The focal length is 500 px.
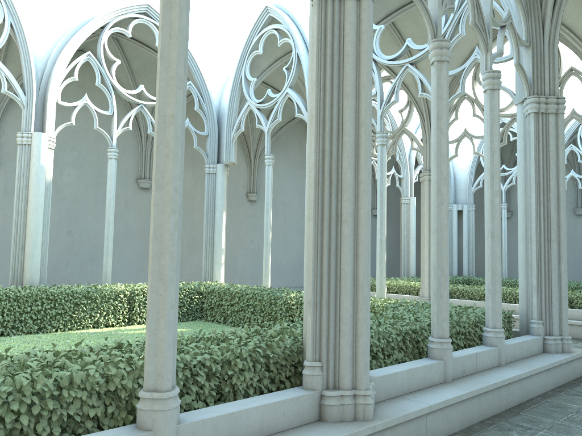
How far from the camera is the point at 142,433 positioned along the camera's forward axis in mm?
2941

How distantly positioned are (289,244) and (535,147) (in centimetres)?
1451

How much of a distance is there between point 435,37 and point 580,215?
20727mm

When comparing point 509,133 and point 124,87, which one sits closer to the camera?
point 124,87

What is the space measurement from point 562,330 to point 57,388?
671 cm

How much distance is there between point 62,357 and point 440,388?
3492 mm

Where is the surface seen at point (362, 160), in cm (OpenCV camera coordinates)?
(59, -47, 414)

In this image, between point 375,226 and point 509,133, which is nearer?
point 509,133

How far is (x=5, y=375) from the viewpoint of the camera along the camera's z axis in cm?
305

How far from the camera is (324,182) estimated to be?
163 inches

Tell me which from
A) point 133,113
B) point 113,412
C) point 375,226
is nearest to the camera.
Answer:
point 113,412

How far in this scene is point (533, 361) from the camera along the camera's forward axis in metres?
6.44

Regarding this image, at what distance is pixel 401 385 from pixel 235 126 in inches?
378

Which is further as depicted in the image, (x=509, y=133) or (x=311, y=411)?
(x=509, y=133)

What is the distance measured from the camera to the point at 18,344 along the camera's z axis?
328 inches

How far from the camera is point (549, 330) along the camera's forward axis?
7197mm

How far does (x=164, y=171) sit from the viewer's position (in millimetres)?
3153

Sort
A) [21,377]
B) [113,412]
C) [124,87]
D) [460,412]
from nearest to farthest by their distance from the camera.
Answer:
[21,377], [113,412], [460,412], [124,87]

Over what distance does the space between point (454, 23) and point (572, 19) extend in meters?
4.00

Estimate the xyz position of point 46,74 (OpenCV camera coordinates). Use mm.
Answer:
(-5294, -3117, 10905)

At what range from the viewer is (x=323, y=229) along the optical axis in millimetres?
4108

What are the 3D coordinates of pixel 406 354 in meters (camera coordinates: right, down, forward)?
(1.28, 1.51, 5.57)

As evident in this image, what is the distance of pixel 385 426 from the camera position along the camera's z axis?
13.0 ft
